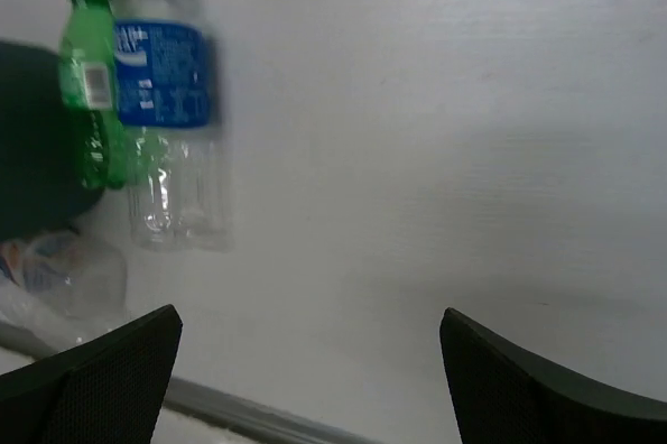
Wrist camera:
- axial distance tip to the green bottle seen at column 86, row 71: 231 mm
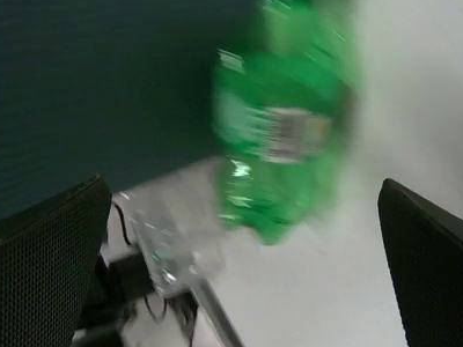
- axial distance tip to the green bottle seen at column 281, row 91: 72 mm
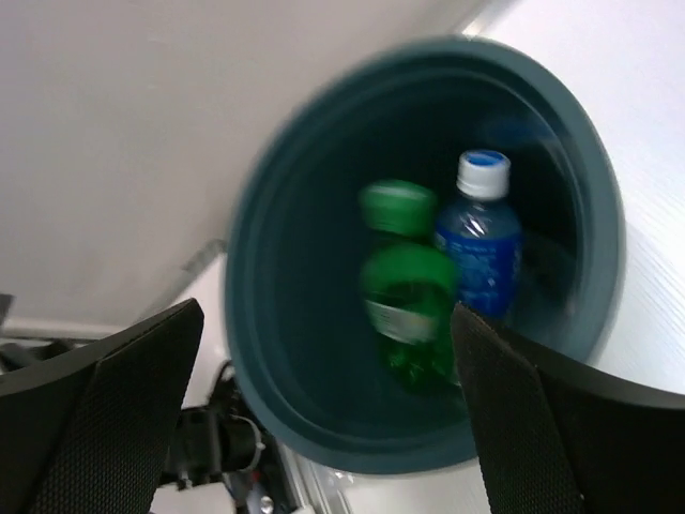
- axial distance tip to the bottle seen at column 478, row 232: 113 mm
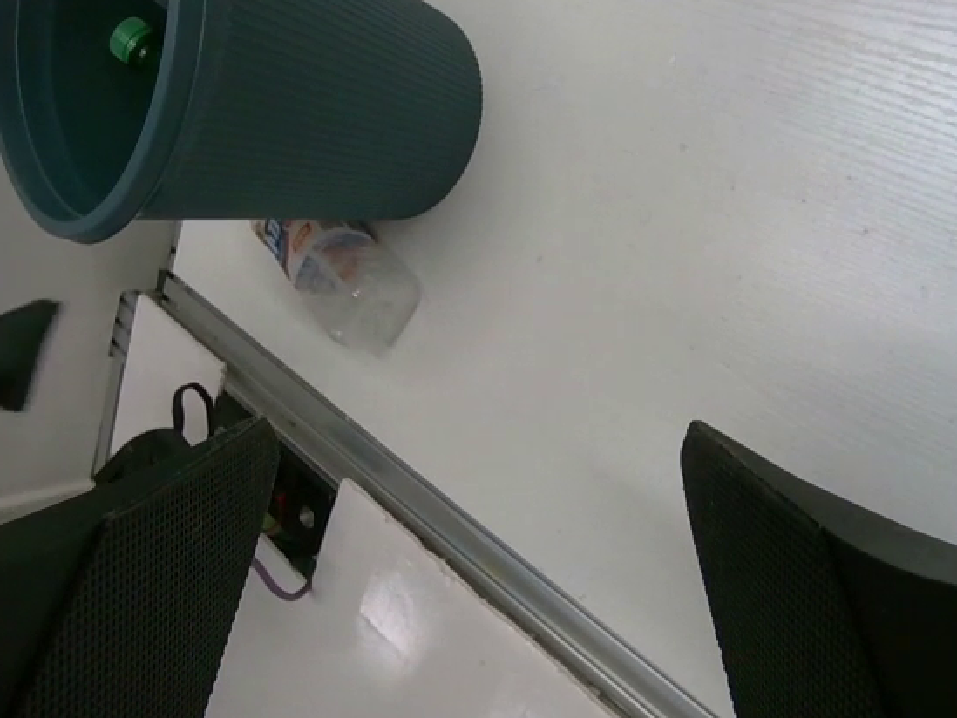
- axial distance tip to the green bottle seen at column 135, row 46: 344 mm
